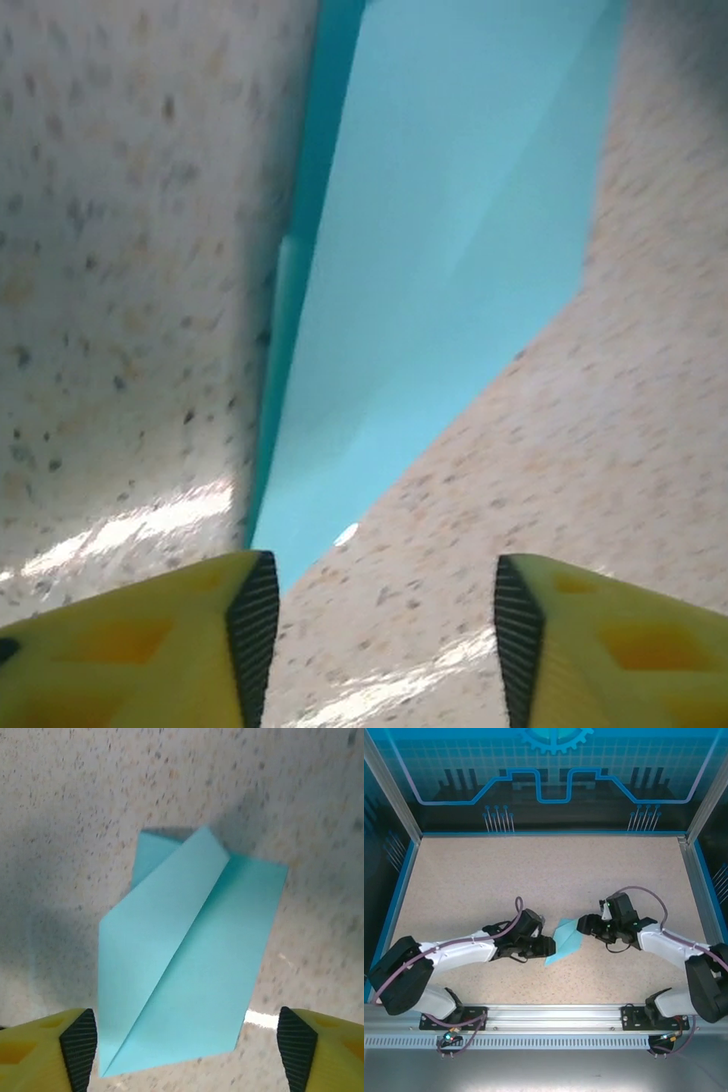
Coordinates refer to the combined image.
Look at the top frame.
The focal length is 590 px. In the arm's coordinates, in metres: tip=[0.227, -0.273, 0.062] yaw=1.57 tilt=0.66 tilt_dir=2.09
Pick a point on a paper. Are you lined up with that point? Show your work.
Paper: pixel (439, 258)
Where the gripper would land if lowered vertically: (267, 486)
Gap right in the image ~ 0.047 m
Gap up in the image ~ 0.051 m
Image right, in the arm's axes = (cos(yaw), sin(yaw)) = (cos(1.57), sin(1.57)) = (0.001, 1.000)
Image up, in the arm's axes = (-sin(yaw), cos(yaw)) = (-1.000, 0.001)
Move = gap right * image right + gap up * image up = 0.047 * (0.001, 1.000) + 0.051 * (-1.000, 0.001) = (-0.051, 0.047) m
Goal = tip + move = (0.227, -0.273) + (-0.051, 0.047) = (0.176, -0.226) m
Distance to move = sqrt((-0.051)**2 + 0.047**2) = 0.069 m
Lined up (within 0.02 m)? 0.069 >= 0.02, so no
